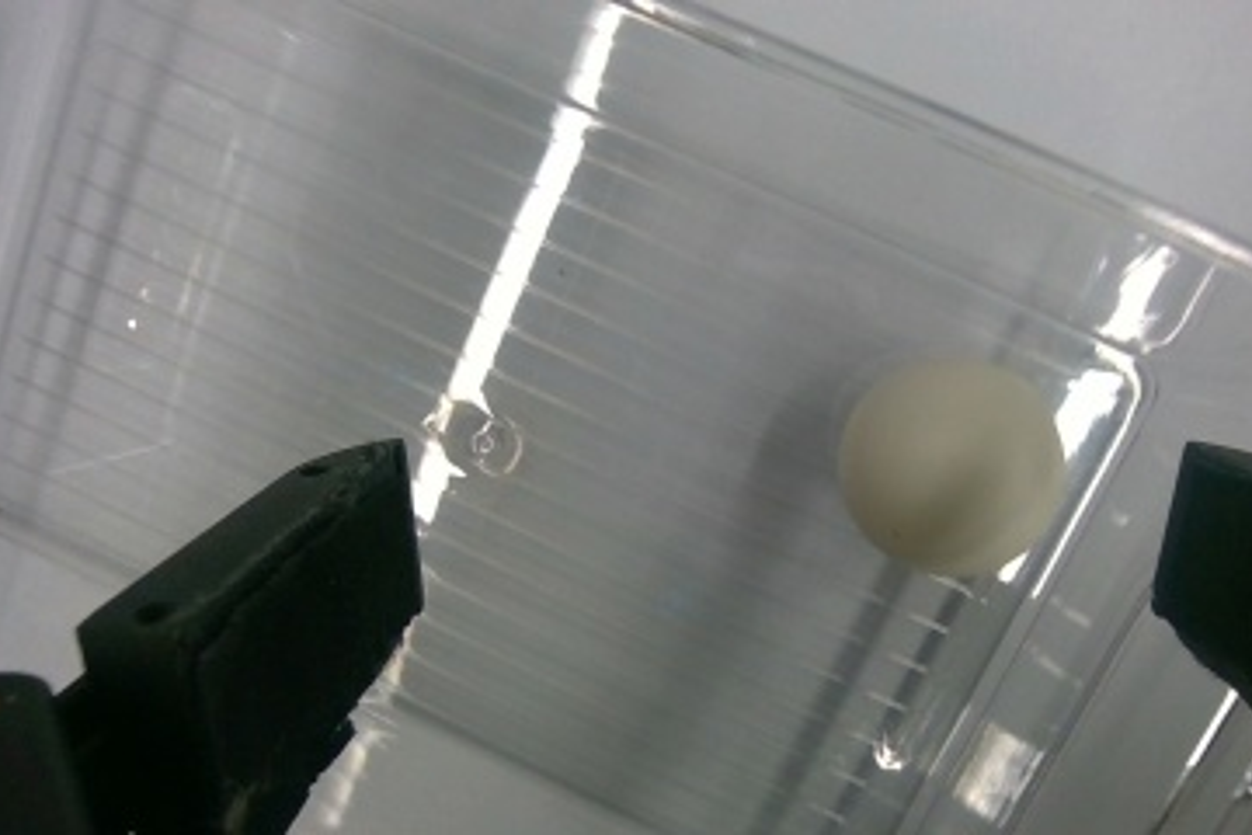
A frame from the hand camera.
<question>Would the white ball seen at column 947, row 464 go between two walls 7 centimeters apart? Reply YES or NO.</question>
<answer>YES</answer>
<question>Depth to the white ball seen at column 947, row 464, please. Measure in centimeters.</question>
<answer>16.0 centimeters</answer>
